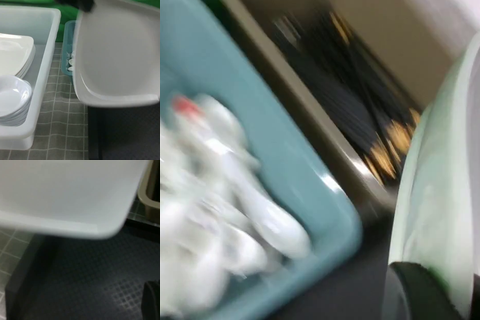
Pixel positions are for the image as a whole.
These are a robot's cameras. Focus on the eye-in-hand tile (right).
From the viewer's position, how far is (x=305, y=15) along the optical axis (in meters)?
0.592

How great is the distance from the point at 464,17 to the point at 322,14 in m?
0.218

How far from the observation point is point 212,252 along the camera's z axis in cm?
38.7

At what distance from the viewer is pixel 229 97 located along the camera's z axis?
449 millimetres

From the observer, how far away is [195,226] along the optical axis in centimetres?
39.1

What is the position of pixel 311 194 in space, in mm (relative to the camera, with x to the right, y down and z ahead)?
(-7, 31, 427)

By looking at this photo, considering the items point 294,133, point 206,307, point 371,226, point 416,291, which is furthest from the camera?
point 371,226

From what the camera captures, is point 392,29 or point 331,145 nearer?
point 331,145

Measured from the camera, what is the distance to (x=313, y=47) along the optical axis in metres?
0.570

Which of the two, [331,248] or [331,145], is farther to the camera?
[331,145]

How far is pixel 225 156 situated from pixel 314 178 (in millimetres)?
88

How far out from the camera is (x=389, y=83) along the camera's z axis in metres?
0.589

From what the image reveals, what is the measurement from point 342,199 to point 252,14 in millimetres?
276

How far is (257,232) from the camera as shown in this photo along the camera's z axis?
0.430 m

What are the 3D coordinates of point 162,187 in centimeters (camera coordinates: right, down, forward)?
(-13.7, 2.4, 39.1)

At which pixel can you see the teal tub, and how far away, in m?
(286, 152), 0.431 m

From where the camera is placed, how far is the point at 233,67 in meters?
0.429

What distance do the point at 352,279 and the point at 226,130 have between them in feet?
0.642
